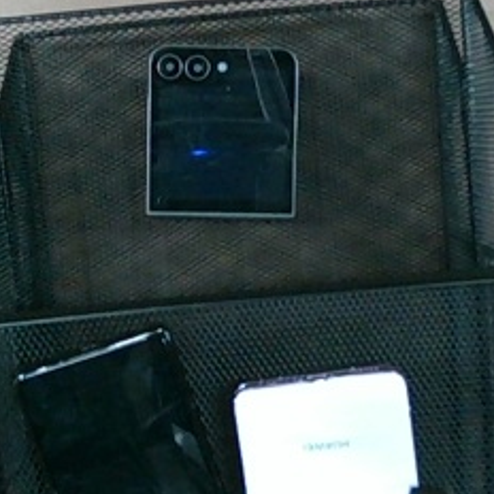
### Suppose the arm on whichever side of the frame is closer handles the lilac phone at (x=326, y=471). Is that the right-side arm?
Yes.

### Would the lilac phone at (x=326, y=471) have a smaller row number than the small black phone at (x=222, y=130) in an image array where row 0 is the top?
No.

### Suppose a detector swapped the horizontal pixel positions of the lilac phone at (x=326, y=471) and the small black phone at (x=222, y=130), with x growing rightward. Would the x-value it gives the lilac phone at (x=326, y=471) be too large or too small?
Too small.

